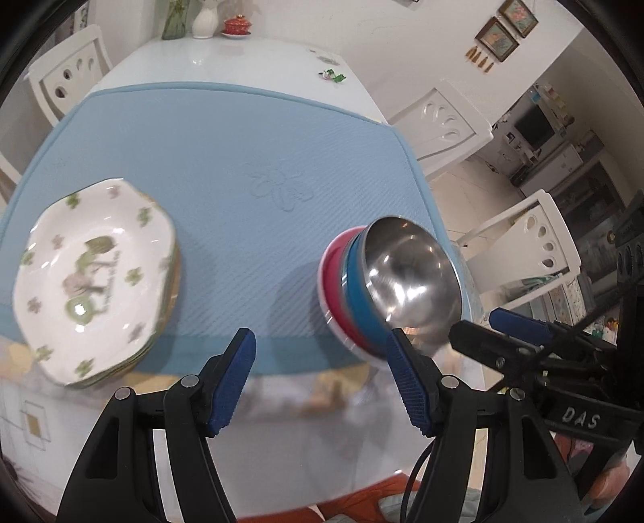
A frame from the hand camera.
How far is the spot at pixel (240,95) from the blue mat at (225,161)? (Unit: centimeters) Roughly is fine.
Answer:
19 cm
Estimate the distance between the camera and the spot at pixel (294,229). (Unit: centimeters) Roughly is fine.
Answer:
28 cm
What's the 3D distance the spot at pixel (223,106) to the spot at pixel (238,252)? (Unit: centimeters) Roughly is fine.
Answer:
28 cm
